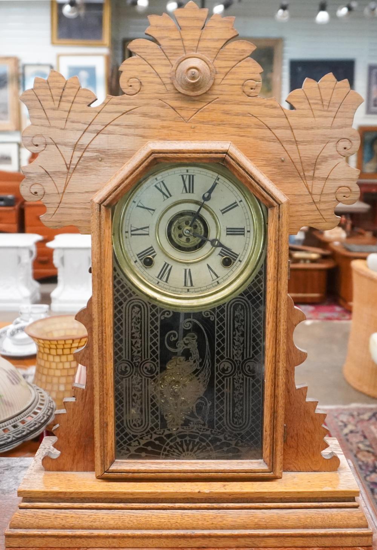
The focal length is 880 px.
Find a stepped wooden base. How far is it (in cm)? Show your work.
Pixel: (187, 512)
Edges: (16, 512), (363, 515)
Size in pixels = sqrt((363 - 16)**2 + (515 - 512)**2) = 347 px
Physical size ~ 35.6 cm
Depth = focal length * physical size / size in pixels = 880 * 35.6 / 347 = 90.3 cm
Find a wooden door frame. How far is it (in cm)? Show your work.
Pixel: (273, 314)
Edges: (190, 143), (190, 476)
Size in pixels = 476 - 143 = 333 px
Physical size ~ 34.1 cm
Depth = focal length * physical size / size in pixels = 880 * 34.1 / 333 = 90.1 cm
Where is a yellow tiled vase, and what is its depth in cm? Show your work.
Pixel: (57, 353)
Edges: (57, 408), (59, 315)
Size in pixels = sqrt((59 - 57)**2 + (408 - 315)**2) = 93 px
Physical size ~ 12.4 cm
Depth = focal length * physical size / size in pixels = 880 * 12.4 / 93 = 117.3 cm
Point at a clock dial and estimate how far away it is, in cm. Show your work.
Pixel: (189, 235)
Edges: (113, 237), (264, 232)
Size in pixels = sqrt((264 - 113)**2 + (237 - 232)**2) = 151 px
Physical size ~ 15.6 cm
Depth = focal length * physical size / size in pixels = 880 * 15.6 / 151 = 90.9 cm
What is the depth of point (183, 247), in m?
0.91
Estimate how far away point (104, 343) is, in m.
0.90
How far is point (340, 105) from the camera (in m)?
0.89
